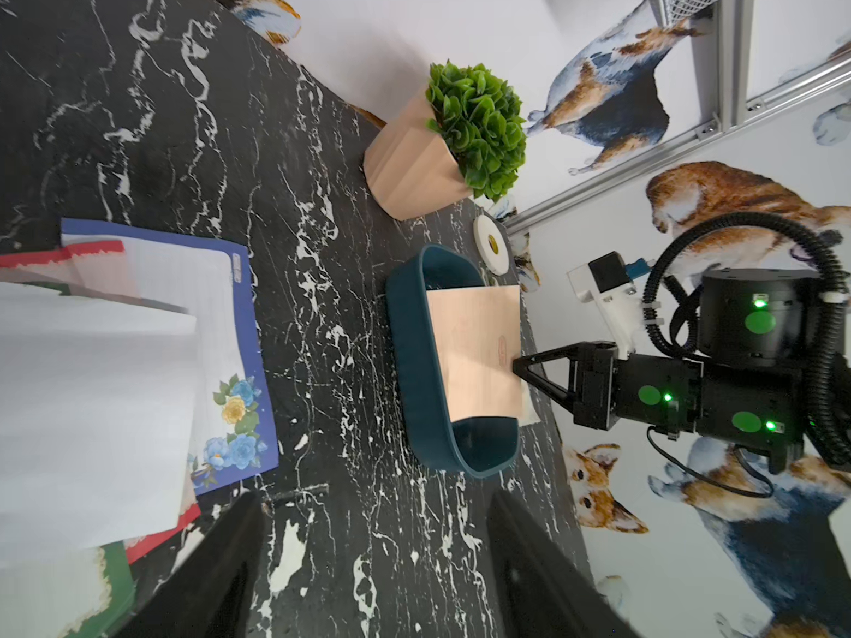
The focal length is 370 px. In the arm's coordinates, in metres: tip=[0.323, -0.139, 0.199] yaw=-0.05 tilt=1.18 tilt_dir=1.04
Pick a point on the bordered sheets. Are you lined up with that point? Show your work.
Bordered sheets: pixel (216, 346)
Where the gripper would land if lowered vertically: (141, 511)
Error right in the image ≈ 0.023 m
Error up in the image ≈ 0.097 m
Image right, in the arm's axes = (cos(yaw), sin(yaw)) = (cos(-0.05), sin(-0.05)) = (0.999, -0.050)
Image up, in the arm's axes = (-sin(yaw), cos(yaw)) = (0.050, 0.999)
Move = error right × image right + error up × image up = 0.023 × (0.999, -0.050) + 0.097 × (0.050, 0.999) = (0.028, 0.096) m
Target = tip + move = (0.323, -0.139) + (0.028, 0.096) = (0.351, -0.043) m
Distance to move = √(0.028² + 0.096²) = 0.100 m
Lined up (within 0.02 m)? 0.100 ≥ 0.02, so no
